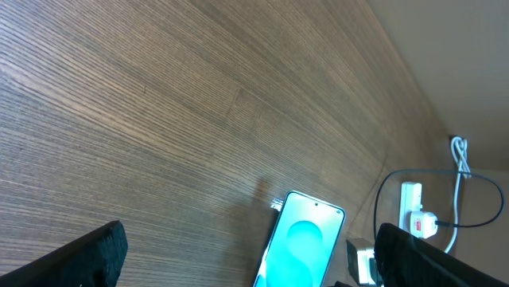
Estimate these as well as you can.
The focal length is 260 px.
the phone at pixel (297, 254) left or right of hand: Right
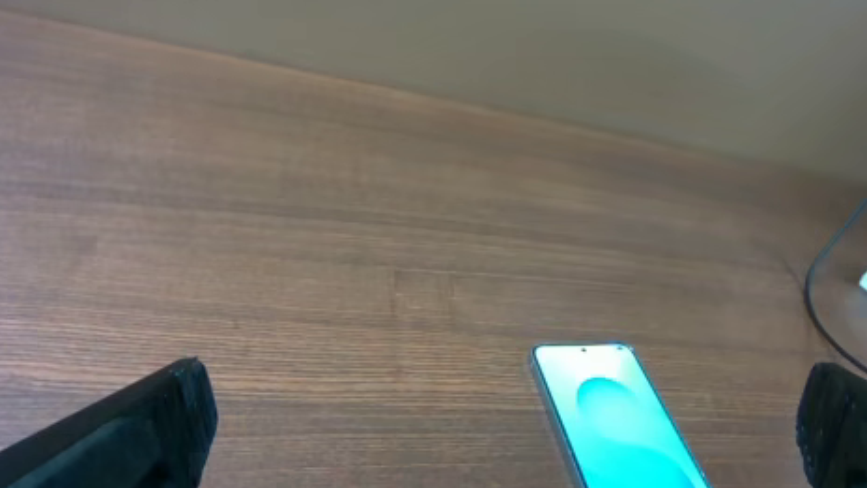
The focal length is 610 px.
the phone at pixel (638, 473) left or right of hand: Right
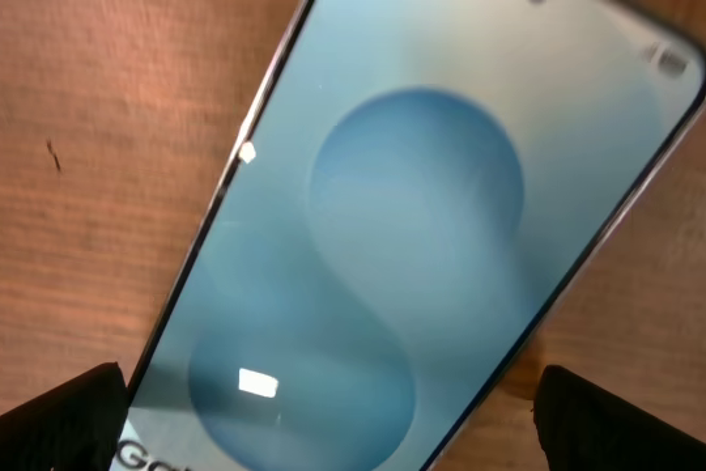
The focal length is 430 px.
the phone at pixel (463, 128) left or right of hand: Right
